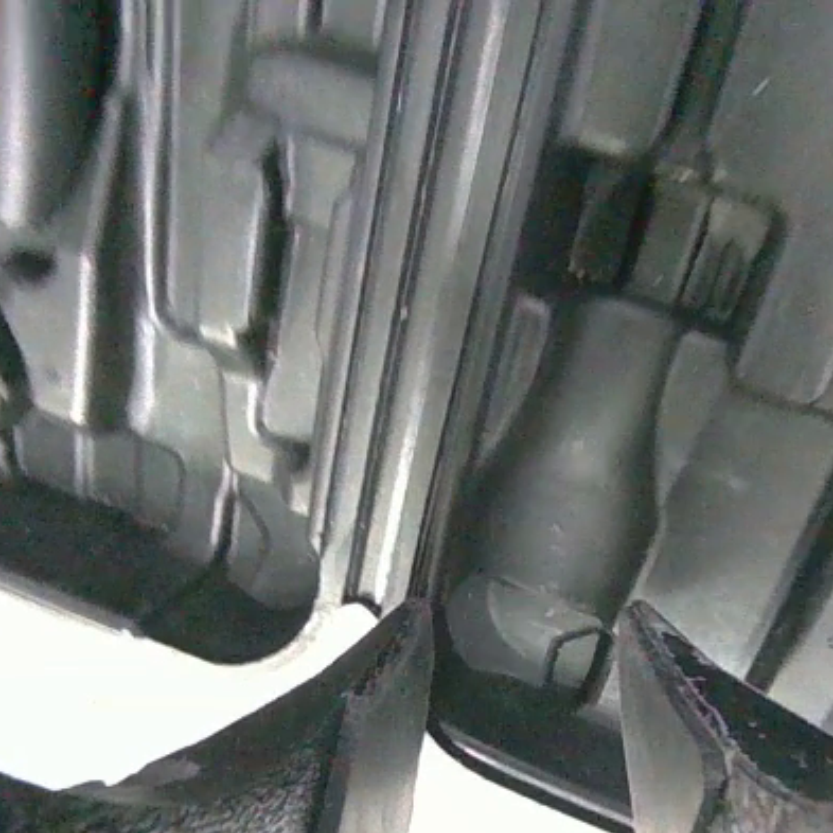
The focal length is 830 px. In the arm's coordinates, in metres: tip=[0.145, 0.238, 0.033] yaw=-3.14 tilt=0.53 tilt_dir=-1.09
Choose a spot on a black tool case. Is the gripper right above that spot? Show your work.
Black tool case: at (499, 323)
Spot straight below the gripper: (544, 582)
Offset right in the picture ≈ -0.005 m
Offset up in the picture ≈ 0.052 m
Picture right, in the arm's axes = (cos(yaw), sin(yaw)) = (cos(-3.14), sin(-3.14)) = (-1.000, -0.002)
Picture up, in the arm's axes = (-sin(yaw), cos(yaw)) = (0.002, -1.000)
Move = offset right × picture right + offset up × picture up = -0.005 × (-1.000, -0.002) + 0.052 × (0.002, -1.000) = (0.005, -0.052) m
Target = tip + move = (0.145, 0.238) + (0.005, -0.052) = (0.150, 0.186) m
Distance to move = √(0.005² + (-0.052)²) = 0.052 m
Lined up (within 0.02 m)? 0.052 ≥ 0.02, so no
